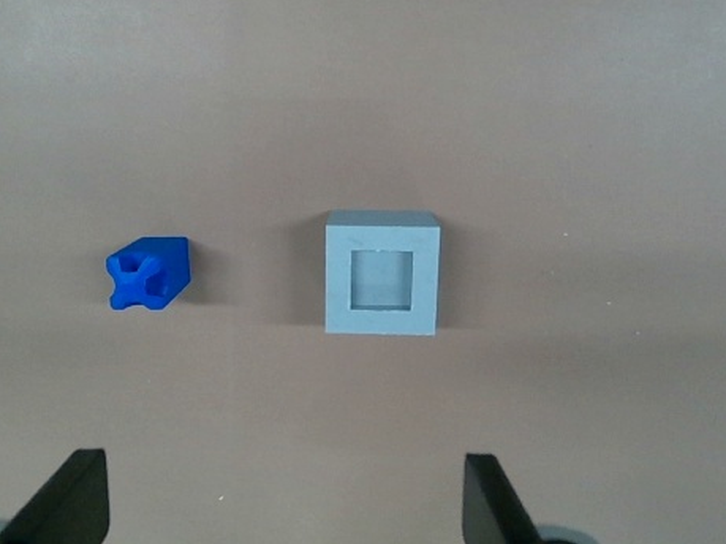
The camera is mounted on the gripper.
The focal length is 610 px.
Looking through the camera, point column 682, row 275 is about 57.4 centimetres away.
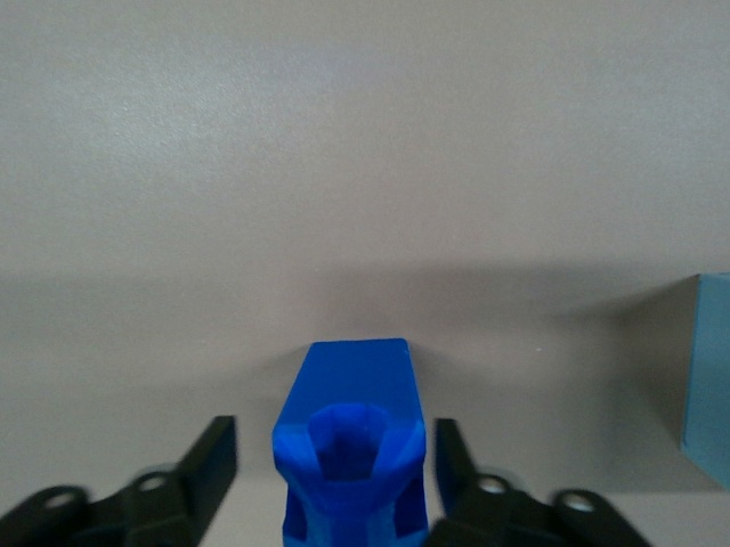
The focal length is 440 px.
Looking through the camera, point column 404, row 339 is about 20.4 centimetres away.
